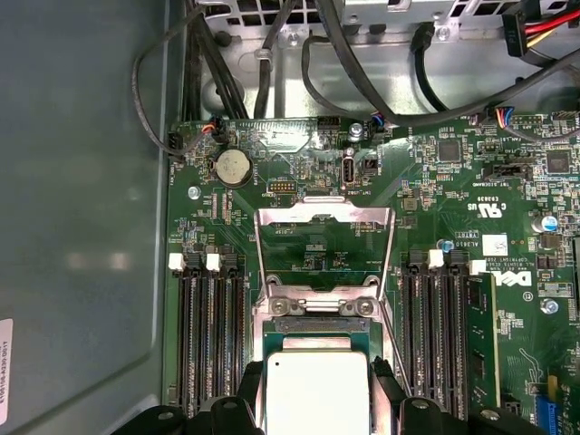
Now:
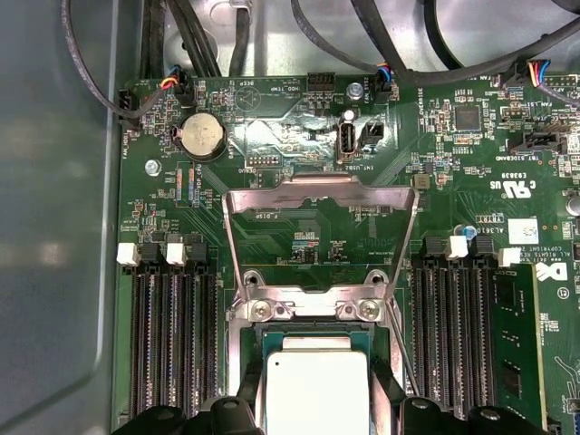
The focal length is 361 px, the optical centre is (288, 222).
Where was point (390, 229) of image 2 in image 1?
[383, 243]
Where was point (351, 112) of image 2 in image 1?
[351, 149]
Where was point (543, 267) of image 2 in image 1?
[511, 275]
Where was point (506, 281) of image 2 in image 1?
[474, 286]
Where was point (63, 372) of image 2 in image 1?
[131, 350]
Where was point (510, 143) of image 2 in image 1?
[485, 172]
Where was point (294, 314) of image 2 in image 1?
[305, 309]
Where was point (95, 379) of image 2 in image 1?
[151, 357]
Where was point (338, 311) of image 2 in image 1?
[341, 308]
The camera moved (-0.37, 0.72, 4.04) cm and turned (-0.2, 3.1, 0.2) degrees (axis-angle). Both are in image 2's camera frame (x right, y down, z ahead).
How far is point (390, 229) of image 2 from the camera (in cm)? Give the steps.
In image 1: (383, 243)
Lens distortion: small
Corrected for the turn = (383, 243) rotated by (0.2, -3.1, -0.2) degrees = (362, 241)
Disparity in x = 362 - 390 = -28 px
Pixels from centre = 362 - 288 = 74 px
Depth = (focal length * move right - pixels from centre * move ahead) / disparity = (361 * (-0.37) - 74 * 4.04) / (-28) = (-133.57 - 298.96) / (-28) = -432.53 / (-28) = 15.4 cm
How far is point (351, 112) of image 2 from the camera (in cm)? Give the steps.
In image 1: (351, 149)
Lens distortion: small
Corrected for the turn = (351, 149) rotated by (0.2, -3.1, -0.2) degrees = (331, 148)
Disparity in y = 148 - 112 = 36 px
Pixels from centre = 148 - 222 = -74 px
Depth = (focal length * move down - pixels from centre * move ahead) / disparity = (361 * 0.72 - (-74) * 4.04) / 36 = (259.92 - (-298.96)) / 36 = 558.88 / 36 = 15.5 cm
